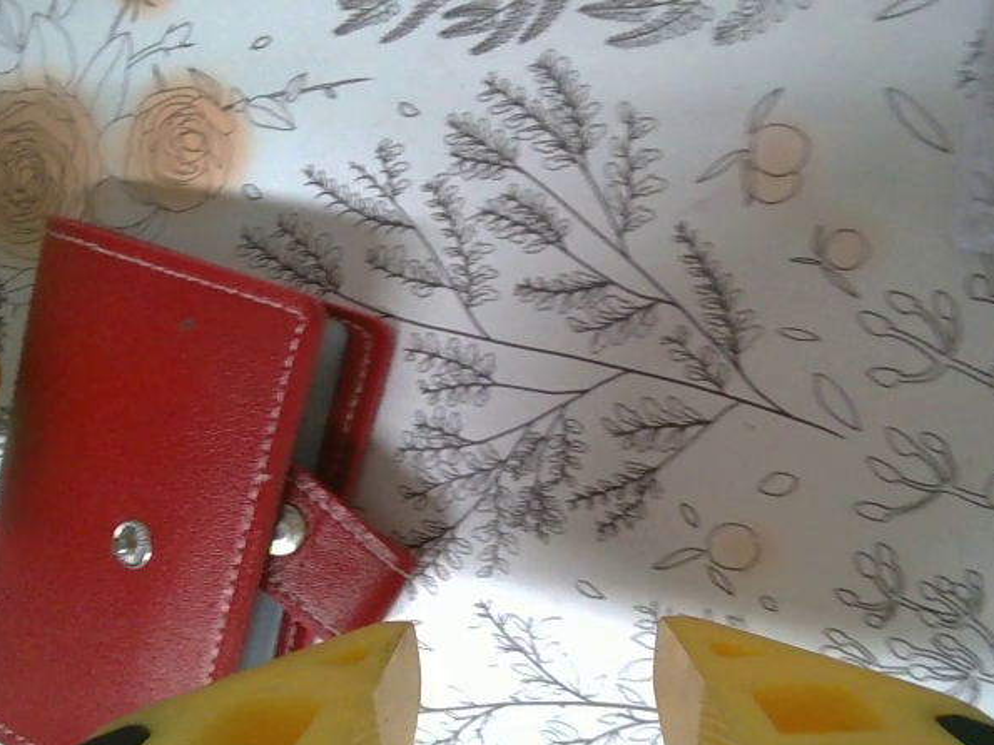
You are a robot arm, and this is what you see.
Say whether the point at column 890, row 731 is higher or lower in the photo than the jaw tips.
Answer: Lower.
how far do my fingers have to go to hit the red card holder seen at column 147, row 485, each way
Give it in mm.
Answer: 71 millimeters to the left, 8 millimeters up, 32 millimeters forward.
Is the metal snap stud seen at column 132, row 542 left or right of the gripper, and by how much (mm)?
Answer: 74 millimeters to the left.
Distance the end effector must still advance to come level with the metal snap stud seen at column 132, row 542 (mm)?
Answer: 28 millimeters.
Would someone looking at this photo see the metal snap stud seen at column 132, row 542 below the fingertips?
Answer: No.
